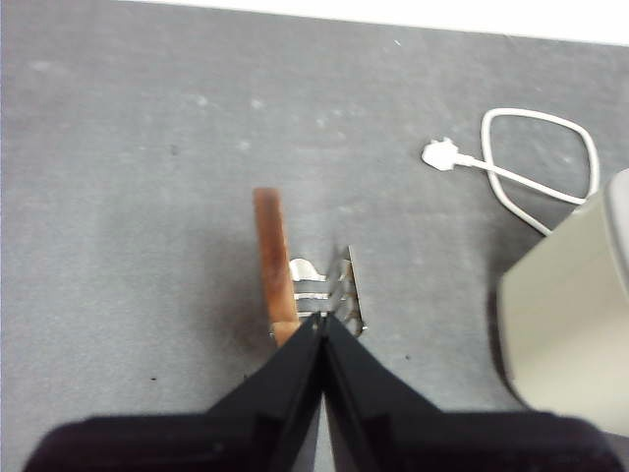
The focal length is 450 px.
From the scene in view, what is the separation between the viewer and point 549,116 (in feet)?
2.101

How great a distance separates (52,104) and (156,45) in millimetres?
155

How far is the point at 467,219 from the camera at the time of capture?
1.688ft

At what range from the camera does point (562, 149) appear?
608 millimetres

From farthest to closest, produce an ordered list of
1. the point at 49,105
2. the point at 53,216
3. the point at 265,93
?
the point at 265,93 > the point at 49,105 > the point at 53,216

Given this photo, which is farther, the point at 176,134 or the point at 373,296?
the point at 176,134

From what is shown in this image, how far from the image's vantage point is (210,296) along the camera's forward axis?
412 millimetres

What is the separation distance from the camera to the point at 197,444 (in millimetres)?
53

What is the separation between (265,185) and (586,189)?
40.9 cm

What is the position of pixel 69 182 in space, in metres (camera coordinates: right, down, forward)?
(-0.254, -0.055, 0.451)

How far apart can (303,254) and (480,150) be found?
0.945ft

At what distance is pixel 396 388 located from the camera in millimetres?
86

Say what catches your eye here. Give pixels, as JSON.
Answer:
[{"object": "white power cord", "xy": [531, 167]}]

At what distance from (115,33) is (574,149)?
62.8cm

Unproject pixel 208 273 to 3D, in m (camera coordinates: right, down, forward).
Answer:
(-0.108, 0.035, 0.424)

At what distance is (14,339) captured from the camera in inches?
14.29

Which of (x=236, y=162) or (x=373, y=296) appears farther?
(x=236, y=162)

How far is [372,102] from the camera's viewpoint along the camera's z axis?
0.596m
